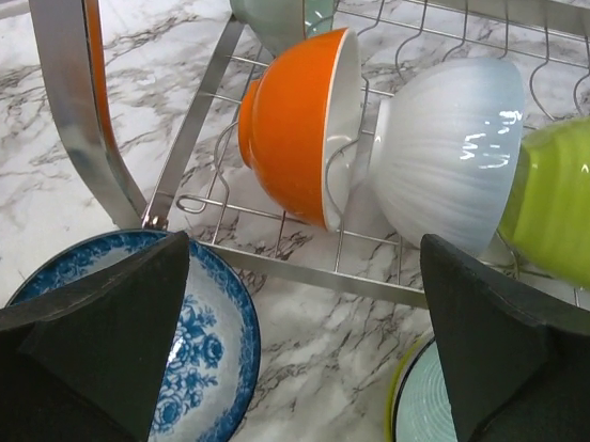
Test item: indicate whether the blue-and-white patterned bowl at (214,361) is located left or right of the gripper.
left
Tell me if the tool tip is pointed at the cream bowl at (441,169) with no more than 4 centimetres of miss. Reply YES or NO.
NO
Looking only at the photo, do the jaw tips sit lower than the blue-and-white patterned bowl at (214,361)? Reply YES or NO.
NO
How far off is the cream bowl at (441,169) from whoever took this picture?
21.1 centimetres
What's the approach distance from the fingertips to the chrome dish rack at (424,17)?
34.3 centimetres
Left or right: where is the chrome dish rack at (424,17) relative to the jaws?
right
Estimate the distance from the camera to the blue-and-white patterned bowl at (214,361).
22.1 centimetres
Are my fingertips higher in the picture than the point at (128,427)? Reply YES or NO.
YES
